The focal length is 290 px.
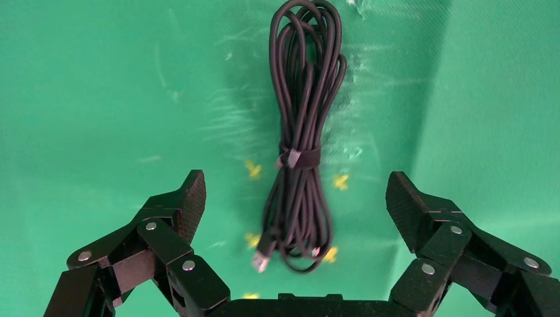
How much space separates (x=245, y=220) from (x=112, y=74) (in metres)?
0.13

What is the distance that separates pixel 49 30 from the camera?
0.18 metres

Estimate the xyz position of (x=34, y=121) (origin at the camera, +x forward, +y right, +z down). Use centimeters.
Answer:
(19.5, -16.9, -2.8)

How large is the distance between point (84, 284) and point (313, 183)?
0.416ft

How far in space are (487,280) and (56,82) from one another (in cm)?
25.3

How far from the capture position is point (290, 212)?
18.0 cm

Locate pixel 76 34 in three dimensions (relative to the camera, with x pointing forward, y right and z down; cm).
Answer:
(17.8, -12.7, -8.0)

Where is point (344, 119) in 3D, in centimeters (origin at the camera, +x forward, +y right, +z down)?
(17.8, 3.9, -2.6)

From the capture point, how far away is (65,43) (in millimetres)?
180

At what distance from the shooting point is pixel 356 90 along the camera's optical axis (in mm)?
173

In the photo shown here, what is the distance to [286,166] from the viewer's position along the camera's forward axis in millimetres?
175

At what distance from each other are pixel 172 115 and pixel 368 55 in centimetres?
12.6

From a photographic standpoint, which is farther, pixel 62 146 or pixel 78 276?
pixel 62 146

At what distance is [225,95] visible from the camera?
0.18 m

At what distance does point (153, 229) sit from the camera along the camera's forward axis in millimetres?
101

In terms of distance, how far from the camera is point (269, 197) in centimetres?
19.0

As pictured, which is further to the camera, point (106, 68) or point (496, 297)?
point (106, 68)

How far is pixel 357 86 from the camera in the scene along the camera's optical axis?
6.81 inches

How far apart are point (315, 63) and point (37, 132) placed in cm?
19.5

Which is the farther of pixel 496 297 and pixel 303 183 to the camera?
pixel 303 183

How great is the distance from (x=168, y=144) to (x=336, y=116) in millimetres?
111
